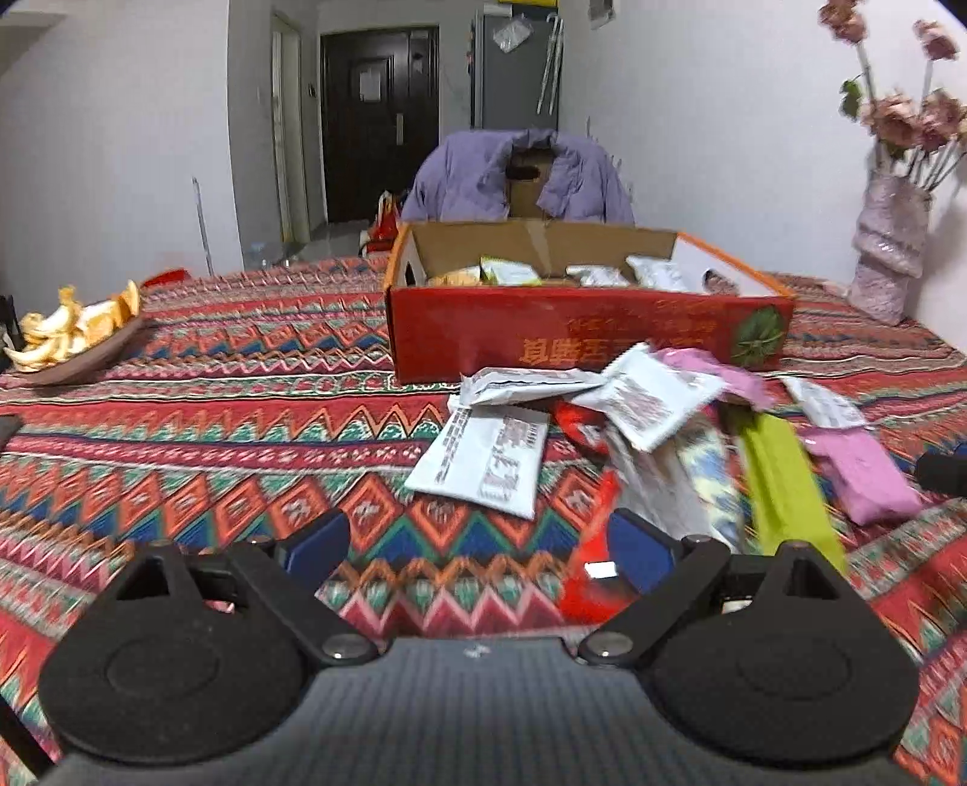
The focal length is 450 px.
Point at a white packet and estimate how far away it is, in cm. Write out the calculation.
Pixel: (485, 457)
Opposite edges: (435, 440), (540, 467)
Size in the image = √((540 - 435)² + (467 - 440)²) = 108 px
True size ≈ 5.7 cm
Depth = focal length × true size / size in the image = 450 × 5.7 / 108 = 23.8 cm
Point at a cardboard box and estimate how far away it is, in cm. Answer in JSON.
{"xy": [445, 331], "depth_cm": 28.8}
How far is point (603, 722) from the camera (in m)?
0.043
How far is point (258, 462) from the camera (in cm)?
23.6
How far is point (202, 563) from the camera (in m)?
0.082
